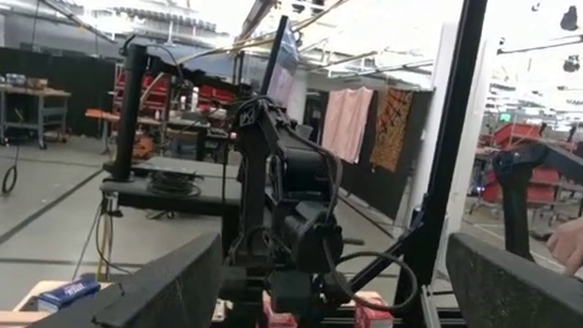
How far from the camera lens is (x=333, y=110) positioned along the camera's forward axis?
6232 millimetres

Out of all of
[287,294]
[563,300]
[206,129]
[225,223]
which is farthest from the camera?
[206,129]

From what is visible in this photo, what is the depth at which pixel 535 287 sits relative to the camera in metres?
0.070

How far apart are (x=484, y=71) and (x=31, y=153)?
5.769m

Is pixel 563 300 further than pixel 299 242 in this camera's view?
No

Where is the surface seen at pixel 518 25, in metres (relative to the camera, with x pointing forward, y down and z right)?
(4.534, -1.609, 2.650)

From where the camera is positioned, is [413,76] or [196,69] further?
[413,76]

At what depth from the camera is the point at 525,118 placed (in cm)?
485.3

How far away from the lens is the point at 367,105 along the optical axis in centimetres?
536.9

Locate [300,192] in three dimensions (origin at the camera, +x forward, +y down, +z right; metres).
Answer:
(0.498, 0.036, 0.012)

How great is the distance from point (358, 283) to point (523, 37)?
494.4 cm

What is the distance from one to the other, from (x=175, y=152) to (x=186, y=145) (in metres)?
0.140

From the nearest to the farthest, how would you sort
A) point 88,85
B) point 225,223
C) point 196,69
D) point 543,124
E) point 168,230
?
point 225,223 → point 196,69 → point 168,230 → point 543,124 → point 88,85

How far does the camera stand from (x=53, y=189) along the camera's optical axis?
4.209m

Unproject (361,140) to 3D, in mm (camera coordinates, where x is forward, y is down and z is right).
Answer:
(5443, -323, 981)

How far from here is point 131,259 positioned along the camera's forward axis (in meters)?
2.749

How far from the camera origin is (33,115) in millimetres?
5368

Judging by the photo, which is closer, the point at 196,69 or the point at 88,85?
the point at 196,69

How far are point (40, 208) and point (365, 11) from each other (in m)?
4.293

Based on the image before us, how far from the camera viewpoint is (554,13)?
14.203 feet

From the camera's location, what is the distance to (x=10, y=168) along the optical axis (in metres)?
4.503

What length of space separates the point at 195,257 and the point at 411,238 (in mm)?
744

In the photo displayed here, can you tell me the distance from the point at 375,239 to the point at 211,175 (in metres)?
2.911
